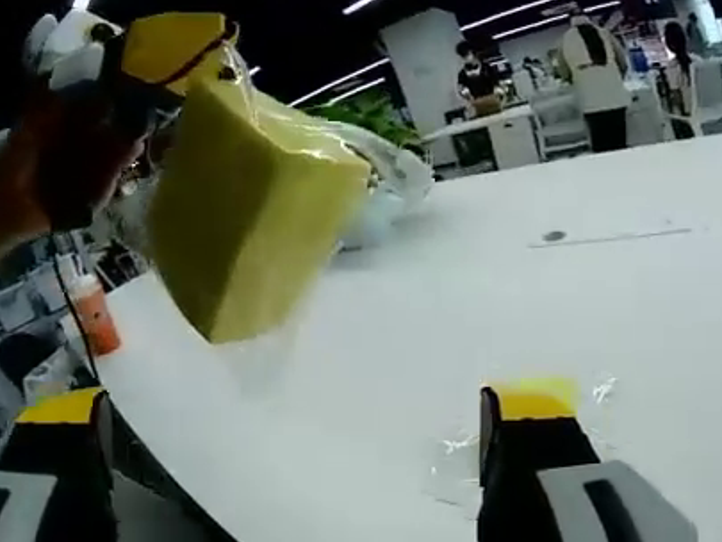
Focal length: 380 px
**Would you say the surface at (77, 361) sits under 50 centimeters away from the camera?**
No

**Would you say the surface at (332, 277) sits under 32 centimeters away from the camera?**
No

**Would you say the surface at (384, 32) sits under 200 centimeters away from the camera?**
No

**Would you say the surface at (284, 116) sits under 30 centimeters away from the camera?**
Yes

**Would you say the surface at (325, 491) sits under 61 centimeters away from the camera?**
Yes

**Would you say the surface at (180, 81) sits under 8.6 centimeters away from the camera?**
No

